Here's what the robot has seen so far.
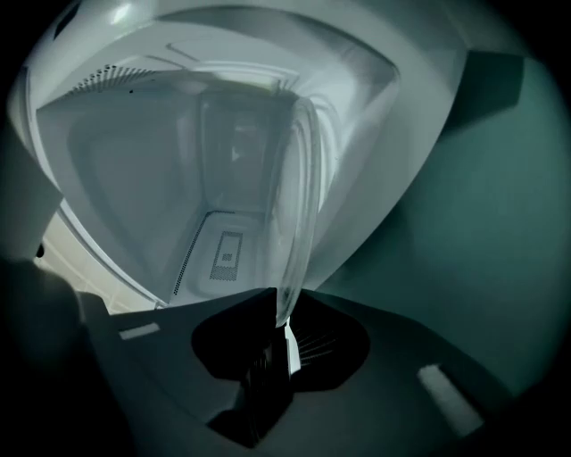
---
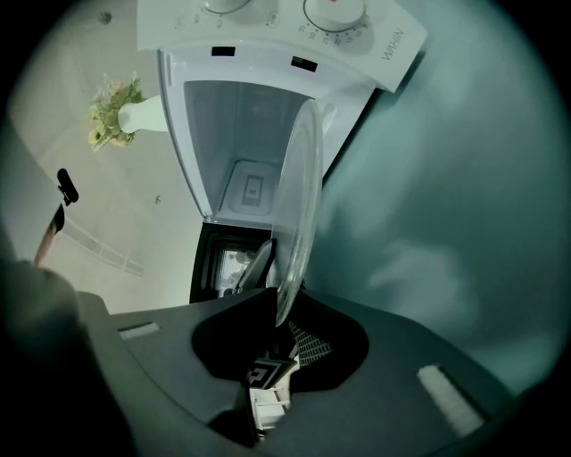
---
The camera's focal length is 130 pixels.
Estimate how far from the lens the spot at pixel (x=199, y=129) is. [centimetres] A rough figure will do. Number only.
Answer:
15
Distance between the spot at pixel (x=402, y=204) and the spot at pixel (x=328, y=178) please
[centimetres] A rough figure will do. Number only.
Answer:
14
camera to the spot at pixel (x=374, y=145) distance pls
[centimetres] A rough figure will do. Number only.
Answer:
12
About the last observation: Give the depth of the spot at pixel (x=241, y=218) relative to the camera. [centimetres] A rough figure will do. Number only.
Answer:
33
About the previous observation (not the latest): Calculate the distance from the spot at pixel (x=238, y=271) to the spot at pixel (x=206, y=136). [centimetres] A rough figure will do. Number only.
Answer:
29
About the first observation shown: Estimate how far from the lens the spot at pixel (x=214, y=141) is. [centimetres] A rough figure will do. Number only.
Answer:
23
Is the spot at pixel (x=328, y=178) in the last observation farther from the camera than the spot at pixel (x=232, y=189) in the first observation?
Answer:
no
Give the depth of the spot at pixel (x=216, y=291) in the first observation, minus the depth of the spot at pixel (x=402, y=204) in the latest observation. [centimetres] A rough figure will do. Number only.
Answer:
13
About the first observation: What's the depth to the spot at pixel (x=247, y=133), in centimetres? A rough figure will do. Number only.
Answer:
24
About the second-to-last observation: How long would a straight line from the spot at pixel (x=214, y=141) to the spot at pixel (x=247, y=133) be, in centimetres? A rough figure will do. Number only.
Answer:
7
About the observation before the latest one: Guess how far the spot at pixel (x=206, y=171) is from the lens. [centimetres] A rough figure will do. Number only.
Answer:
28
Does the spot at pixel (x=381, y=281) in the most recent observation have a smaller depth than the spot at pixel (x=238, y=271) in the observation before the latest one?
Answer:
yes
